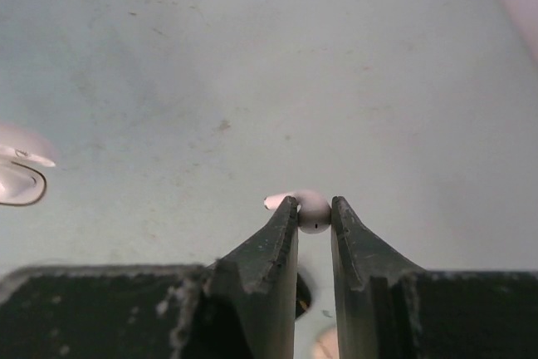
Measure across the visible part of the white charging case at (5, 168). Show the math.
Actual span ≈ 4.1 cm
Edge pixels: (2, 204), (9, 125)
Span in pixels = √((9 − 2)² + (204 − 125)²) = 79 px
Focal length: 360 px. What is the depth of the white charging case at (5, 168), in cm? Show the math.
Depth = focal length × actual span ÷ span in pixels = 360 × 4.1 ÷ 79 = 18.7 cm
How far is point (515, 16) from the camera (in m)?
0.518
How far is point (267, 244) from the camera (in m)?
0.092
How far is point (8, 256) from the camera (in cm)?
32.5
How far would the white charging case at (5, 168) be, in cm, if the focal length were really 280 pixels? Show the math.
Depth = focal length × actual span ÷ span in pixels = 280 × 4.1 ÷ 79 = 14.5 cm
